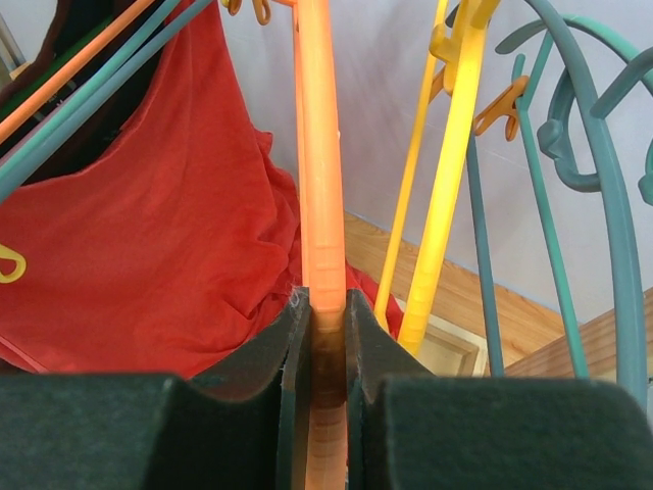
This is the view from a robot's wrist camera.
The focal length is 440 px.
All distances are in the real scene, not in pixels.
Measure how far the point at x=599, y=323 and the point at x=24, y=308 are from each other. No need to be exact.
Straight line: 39 centimetres.

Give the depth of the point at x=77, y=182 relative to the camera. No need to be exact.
Around 32 centimetres.

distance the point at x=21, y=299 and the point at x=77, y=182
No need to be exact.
It comes to 9 centimetres.

